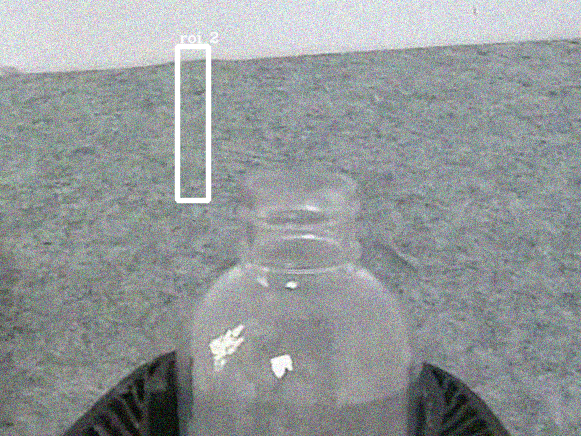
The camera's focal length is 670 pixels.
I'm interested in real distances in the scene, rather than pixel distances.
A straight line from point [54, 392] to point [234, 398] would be 157 millimetres long.
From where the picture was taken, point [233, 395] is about 120 millimetres away.
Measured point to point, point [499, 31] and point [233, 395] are 411 millimetres apart.
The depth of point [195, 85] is 409 millimetres.
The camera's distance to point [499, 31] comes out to 466 millimetres.
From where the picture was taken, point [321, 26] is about 435 millimetres away.
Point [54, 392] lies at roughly 252 millimetres from the camera.
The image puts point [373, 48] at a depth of 453 millimetres.
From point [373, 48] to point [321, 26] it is 41 millimetres.
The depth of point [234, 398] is 120 millimetres.
